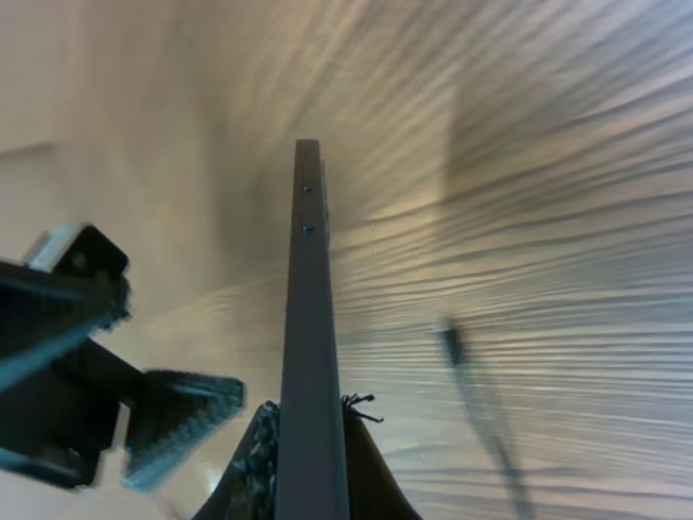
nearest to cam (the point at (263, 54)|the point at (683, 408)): the point at (683, 408)
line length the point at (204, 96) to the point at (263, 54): 0.096 m
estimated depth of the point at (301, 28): 0.264 m
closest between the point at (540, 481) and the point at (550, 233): the point at (550, 233)
